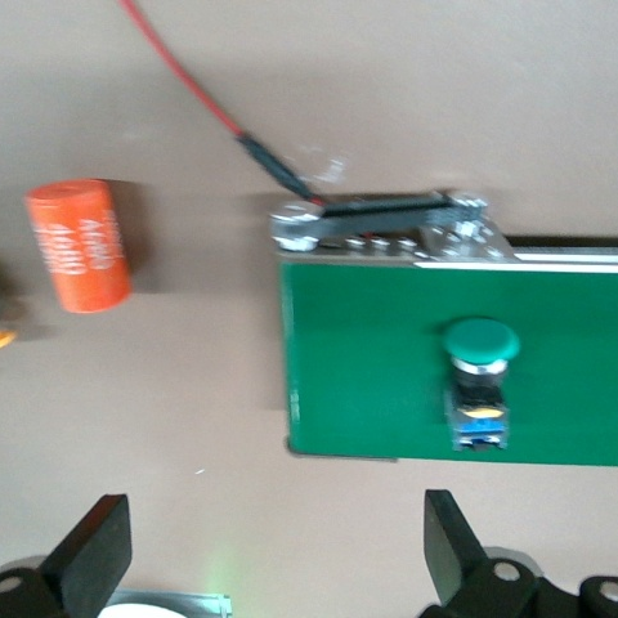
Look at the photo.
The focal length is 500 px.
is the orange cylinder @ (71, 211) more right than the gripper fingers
No.
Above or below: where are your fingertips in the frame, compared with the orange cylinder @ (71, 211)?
Below.
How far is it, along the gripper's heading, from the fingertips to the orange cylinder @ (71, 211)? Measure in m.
0.150 m.
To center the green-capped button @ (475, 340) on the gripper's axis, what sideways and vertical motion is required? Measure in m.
Right: 0.106 m; up: 0.036 m.
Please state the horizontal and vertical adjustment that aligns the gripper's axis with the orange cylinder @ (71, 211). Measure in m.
Left: 0.137 m; up: 0.112 m.
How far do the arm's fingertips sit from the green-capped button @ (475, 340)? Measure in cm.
17.2 cm.
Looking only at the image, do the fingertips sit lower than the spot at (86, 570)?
No.
